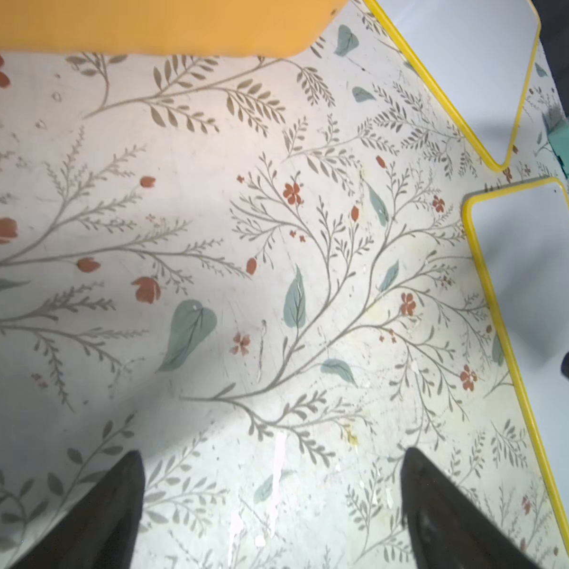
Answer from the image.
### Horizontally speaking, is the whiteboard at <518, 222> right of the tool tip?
yes

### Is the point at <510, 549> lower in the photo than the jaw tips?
yes

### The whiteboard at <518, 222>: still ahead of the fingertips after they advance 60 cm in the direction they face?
no

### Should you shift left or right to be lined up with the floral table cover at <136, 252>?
left

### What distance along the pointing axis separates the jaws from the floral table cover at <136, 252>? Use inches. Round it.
3 in

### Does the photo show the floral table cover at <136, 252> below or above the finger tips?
above

